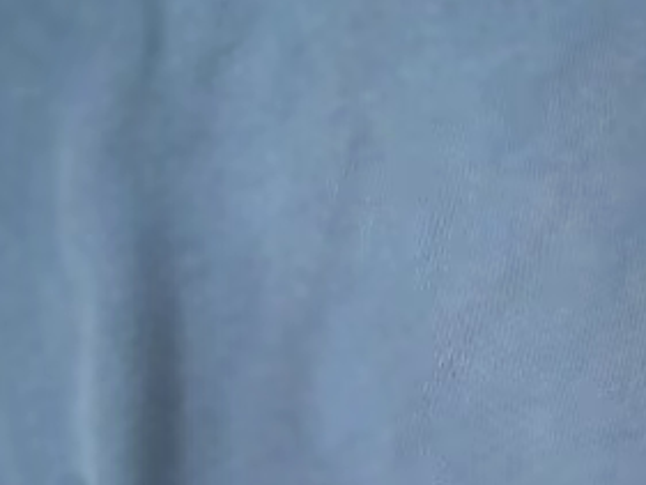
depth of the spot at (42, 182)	17.9 cm.
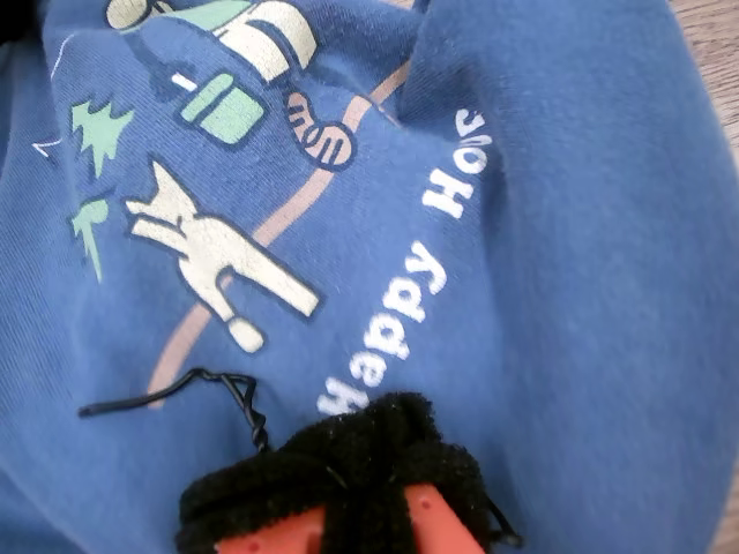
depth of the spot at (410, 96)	11.0 cm.
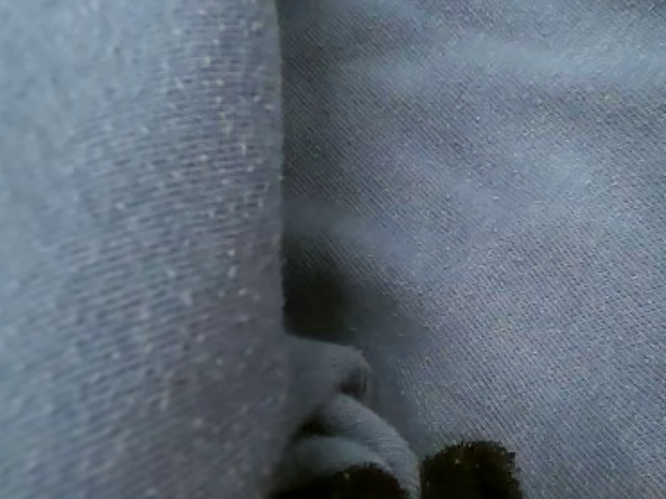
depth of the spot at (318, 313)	10.4 cm.
